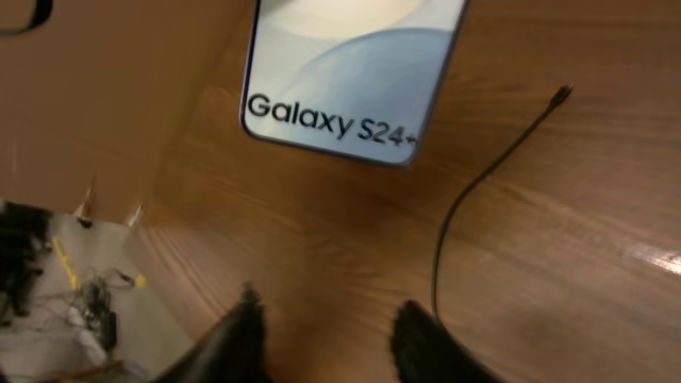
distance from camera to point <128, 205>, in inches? About 29.8 in from the camera.
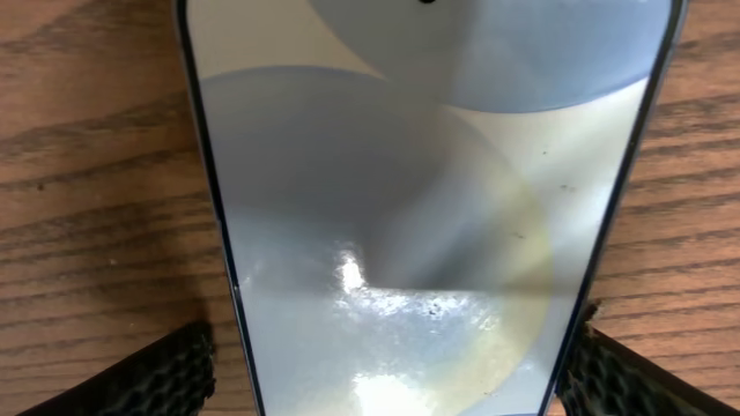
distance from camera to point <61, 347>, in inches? About 3.9 in from the camera.
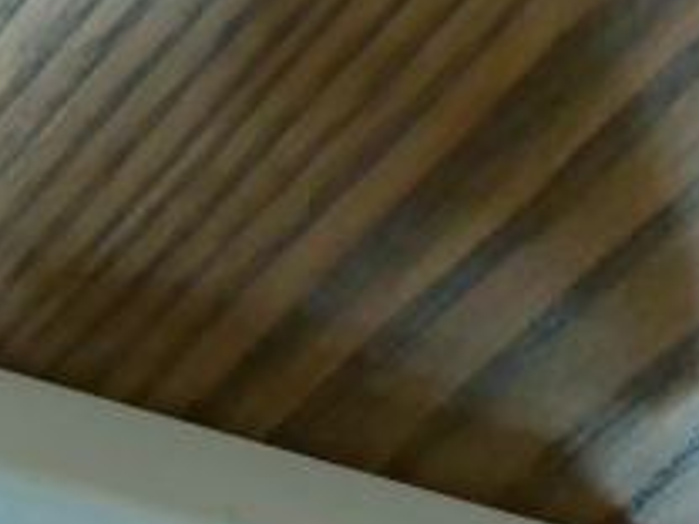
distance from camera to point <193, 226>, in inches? About 4.4 in from the camera.
